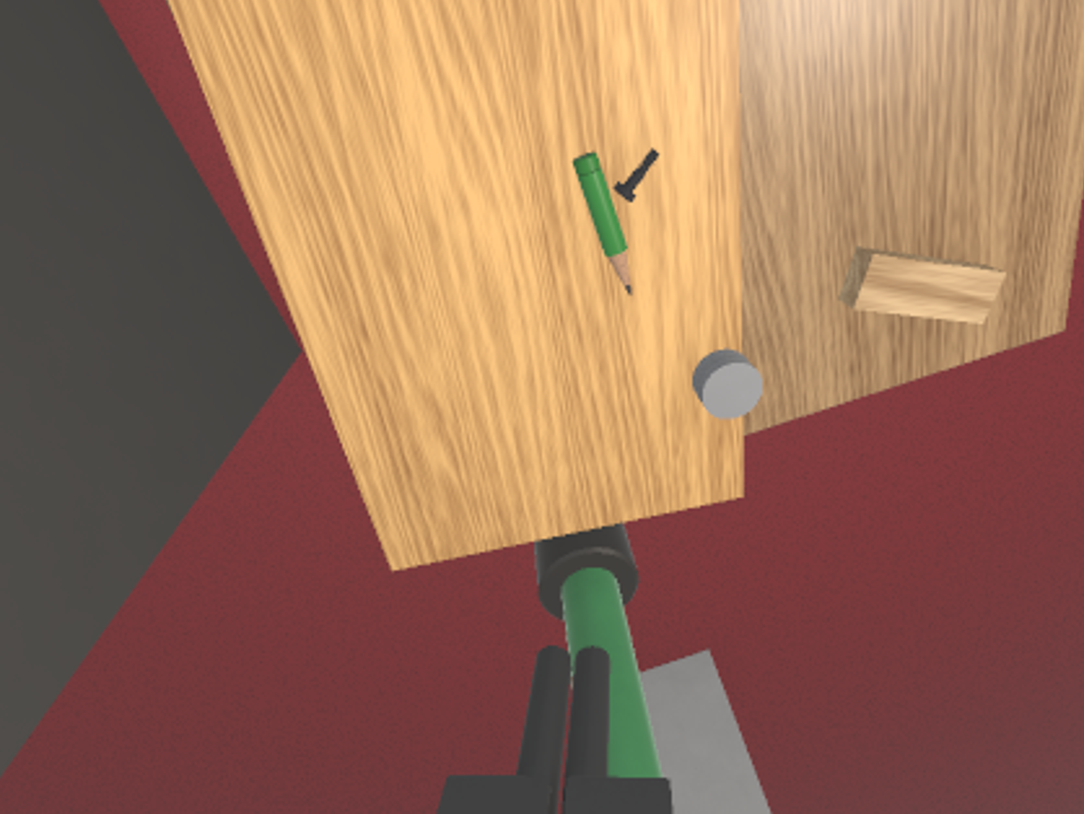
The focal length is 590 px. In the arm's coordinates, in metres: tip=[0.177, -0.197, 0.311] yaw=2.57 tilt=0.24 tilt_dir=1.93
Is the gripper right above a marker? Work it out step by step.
Marker: pixel (602, 213)
Spot straight below the gripper: (520, 279)
Offset right in the image ≈ 0.055 m
Offset up in the image ≈ 0.045 m
Image right, in the arm's axes = (cos(yaw), sin(yaw)) = (cos(2.57), sin(2.57)) = (-0.841, 0.541)
Image up, in the arm's axes = (-sin(yaw), cos(yaw)) = (-0.541, -0.841)
Move = offset right × image right + offset up × image up = 0.055 × (-0.841, 0.541) + 0.045 × (-0.541, -0.841) = (-0.071, -0.008) m
Goal = tip + move = (0.177, -0.197) + (-0.071, -0.008) = (0.106, -0.205) m
Length of the move = √((-0.071)² + (-0.008)²) = 0.071 m
Lined up (within 0.02 m)? 0.071 ≥ 0.02, so no
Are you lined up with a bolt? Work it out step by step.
Bolt: pixel (636, 177)
Spot straight below the gripper: (520, 279)
Offset right in the image ≈ 0.078 m
Offset up in the image ≈ 0.067 m
Image right, in the arm's axes = (cos(yaw), sin(yaw)) = (cos(2.57), sin(2.57)) = (-0.841, 0.541)
Image up, in the arm's axes = (-sin(yaw), cos(yaw)) = (-0.541, -0.841)
Move = offset right × image right + offset up × image up = 0.078 × (-0.841, 0.541) + 0.067 × (-0.541, -0.841) = (-0.102, -0.014) m
Goal = tip + move = (0.177, -0.197) + (-0.102, -0.014) = (0.075, -0.211) m
Length of the move = √((-0.102)² + (-0.014)²) = 0.103 m
Lined up (within 0.02 m)? 0.103 ≥ 0.02, so no
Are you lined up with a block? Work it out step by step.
Block: pixel (919, 286)
Spot straight below the gripper: (520, 279)
Offset right in the image ≈ 0.293 m
Offset up in the image ≈ -0.015 m
Image right, in the arm's axes = (cos(yaw), sin(yaw)) = (cos(2.57), sin(2.57)) = (-0.841, 0.541)
Image up, in the arm's axes = (-sin(yaw), cos(yaw)) = (-0.541, -0.841)
Move = offset right × image right + offset up × image up = 0.293 × (-0.841, 0.541) + (-0.015) × (-0.541, -0.841) = (-0.238, 0.171) m
Goal = tip + move = (0.177, -0.197) + (-0.238, 0.171) = (-0.061, -0.026) m
Length of the move = √((-0.238)² + 0.171²) = 0.293 m
Lined up (within 0.02 m)? 0.293 ≥ 0.02, so no
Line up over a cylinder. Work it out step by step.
Cylinder: pixel (727, 384)
Spot straight below the gripper: (520, 279)
Offset right in the image ≈ 0.148 m
Offset up in the image ≈ -0.082 m
Image right, in the arm's axes = (cos(yaw), sin(yaw)) = (cos(2.57), sin(2.57)) = (-0.841, 0.541)
Image up, in the arm's axes = (-sin(yaw), cos(yaw)) = (-0.541, -0.841)
Move = offset right × image right + offset up × image up = 0.148 × (-0.841, 0.541) + (-0.082) × (-0.541, -0.841) = (-0.080, 0.149) m
Goal = tip + move = (0.177, -0.197) + (-0.080, 0.149) = (0.097, -0.048) m
Length of the move = √((-0.080)² + 0.149²) = 0.169 m
Lined up to begin with (within 0.02 m)? 0.169 ≥ 0.02, so no
